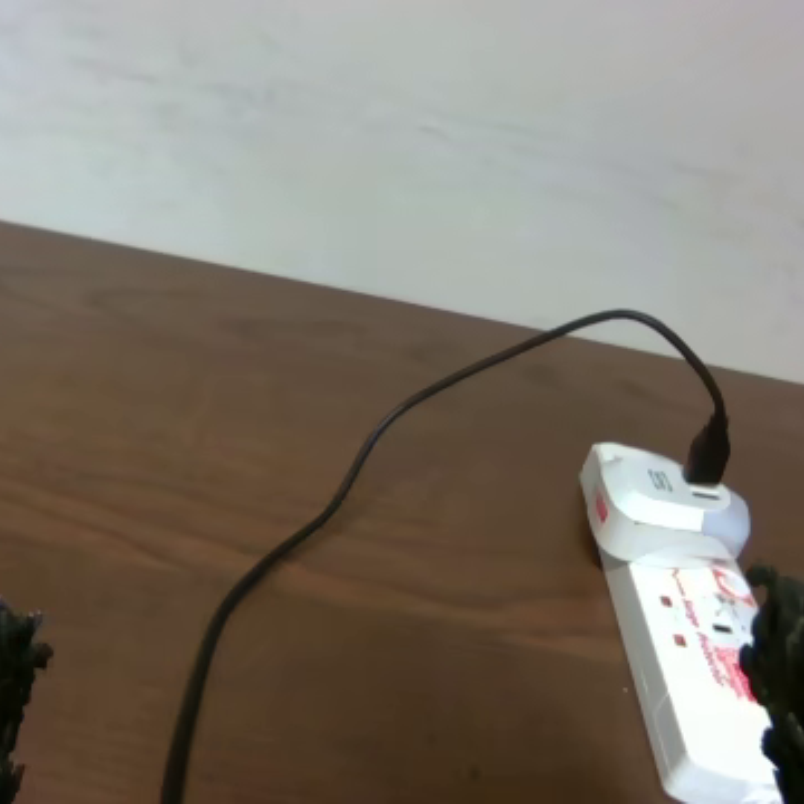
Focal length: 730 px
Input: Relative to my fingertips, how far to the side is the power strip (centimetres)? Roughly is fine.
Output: 13 cm right.
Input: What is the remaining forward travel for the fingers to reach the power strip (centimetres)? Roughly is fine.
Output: 20 cm.
